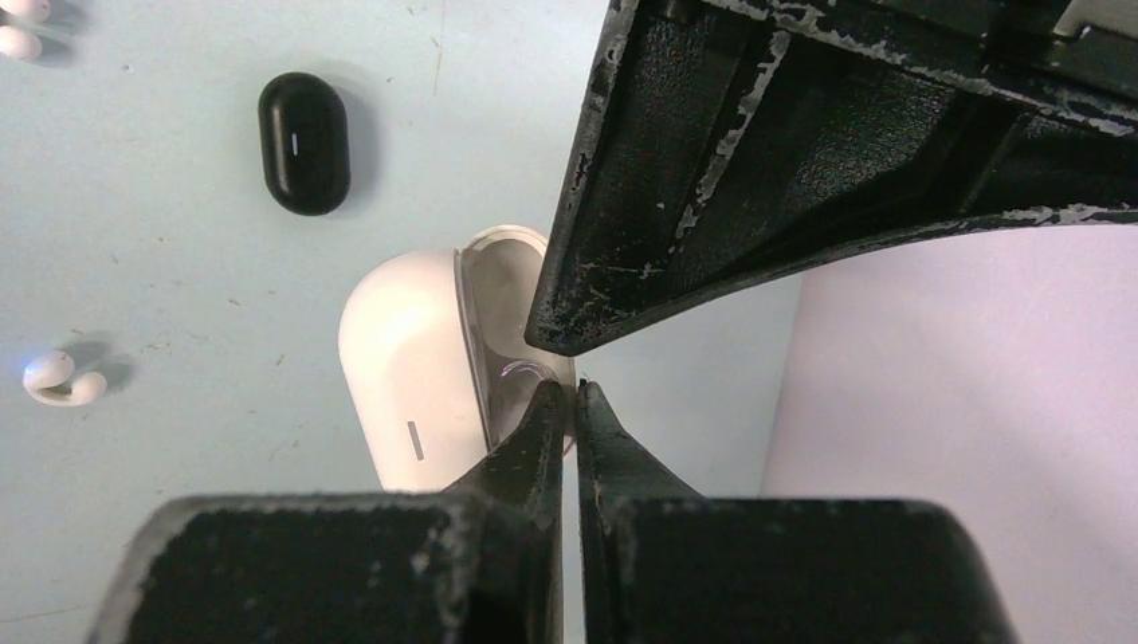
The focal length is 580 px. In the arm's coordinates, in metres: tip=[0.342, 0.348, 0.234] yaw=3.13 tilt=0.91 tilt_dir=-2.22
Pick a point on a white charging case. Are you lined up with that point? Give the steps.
White charging case: pixel (444, 369)
Going straight down, the gripper lands at: (338, 294)
Offset right in the picture ≈ -0.040 m (measured parallel to the ground, though from here the point appears right of the landing spot)
Offset up in the picture ≈ 0.015 m (measured parallel to the ground, though from here the point appears below the landing spot)
Picture right, in the arm's axes = (cos(yaw), sin(yaw)) = (cos(3.13), sin(3.13)) = (-1.000, 0.012)
Picture up, in the arm's axes = (-sin(yaw), cos(yaw)) = (-0.012, -1.000)
Move = offset right · picture right + offset up · picture up = -0.040 · (-1.000, 0.012) + 0.015 · (-0.012, -1.000) = (0.040, -0.015) m
Target = tip + move = (0.342, 0.348) + (0.040, -0.015) = (0.382, 0.333) m
Distance to move = √(0.040² + (-0.015)²) = 0.043 m
Lined up (within 0.02 m)? 0.043 ≥ 0.02, so no
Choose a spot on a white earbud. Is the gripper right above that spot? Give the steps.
White earbud: pixel (48, 369)
Going straight down, the gripper lands at: (338, 294)
Offset right in the picture ≈ -0.123 m
Offset up in the picture ≈ -0.020 m
Picture right, in the arm's axes = (cos(yaw), sin(yaw)) = (cos(3.13), sin(3.13)) = (-1.000, 0.012)
Picture up, in the arm's axes = (-sin(yaw), cos(yaw)) = (-0.012, -1.000)
Move = offset right · picture right + offset up · picture up = -0.123 · (-1.000, 0.012) + (-0.020) · (-0.012, -1.000) = (0.123, 0.019) m
Target = tip + move = (0.342, 0.348) + (0.123, 0.019) = (0.465, 0.367) m
Distance to move = √(0.123² + 0.019²) = 0.124 m
Lined up (within 0.02 m)? 0.124 ≥ 0.02, so no
